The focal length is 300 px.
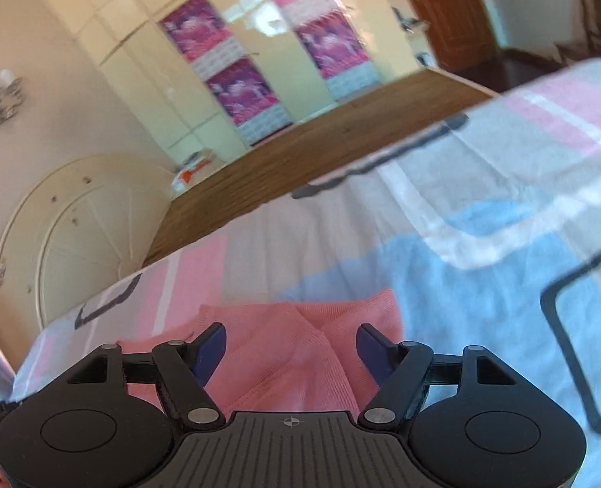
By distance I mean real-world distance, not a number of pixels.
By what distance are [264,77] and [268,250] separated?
2.043 meters

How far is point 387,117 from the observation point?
123.2 cm

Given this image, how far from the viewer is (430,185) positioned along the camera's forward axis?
267 mm

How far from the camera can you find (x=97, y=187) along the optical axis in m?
1.377

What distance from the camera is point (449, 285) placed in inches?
7.61

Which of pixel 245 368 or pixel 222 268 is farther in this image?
pixel 222 268

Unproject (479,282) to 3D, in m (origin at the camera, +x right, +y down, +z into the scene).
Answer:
(0.125, 0.025, 0.181)

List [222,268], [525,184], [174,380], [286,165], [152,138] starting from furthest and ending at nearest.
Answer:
[152,138], [286,165], [222,268], [525,184], [174,380]

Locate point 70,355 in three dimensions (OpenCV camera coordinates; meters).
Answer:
(-0.450, 0.215, 0.429)

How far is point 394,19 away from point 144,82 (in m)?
1.943

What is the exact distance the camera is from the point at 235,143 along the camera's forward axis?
225.0cm

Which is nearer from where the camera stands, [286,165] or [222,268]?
[222,268]

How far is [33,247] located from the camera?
2.924ft

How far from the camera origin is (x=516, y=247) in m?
0.179

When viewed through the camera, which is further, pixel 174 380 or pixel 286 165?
pixel 286 165

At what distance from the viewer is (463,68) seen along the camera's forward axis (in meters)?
2.194

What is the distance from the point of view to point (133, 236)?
5.014ft

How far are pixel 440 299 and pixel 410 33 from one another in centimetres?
260.0

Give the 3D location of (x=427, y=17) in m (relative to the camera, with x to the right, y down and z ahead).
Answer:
(1.149, -2.028, 1.927)

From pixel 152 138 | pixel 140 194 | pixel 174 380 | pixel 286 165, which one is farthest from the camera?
pixel 152 138

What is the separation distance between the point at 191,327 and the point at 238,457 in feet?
0.925

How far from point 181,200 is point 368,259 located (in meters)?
1.861

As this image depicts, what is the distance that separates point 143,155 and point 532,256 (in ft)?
7.565
